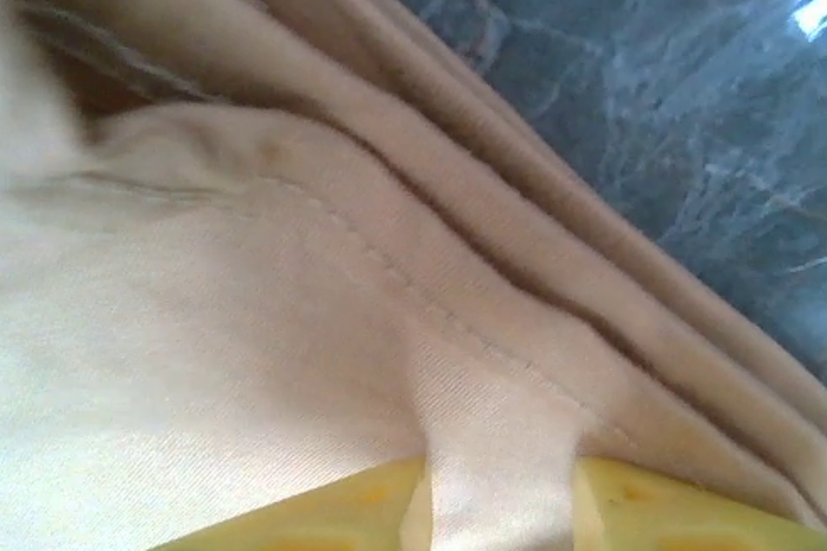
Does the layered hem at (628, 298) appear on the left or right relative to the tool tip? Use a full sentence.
Measured against the claw, the layered hem at (628, 298) lies right.

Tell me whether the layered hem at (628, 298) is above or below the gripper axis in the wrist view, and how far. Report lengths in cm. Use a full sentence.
The up/down move of the end effector in its own frame that lines it up with the layered hem at (628, 298) is 3.5 cm up.

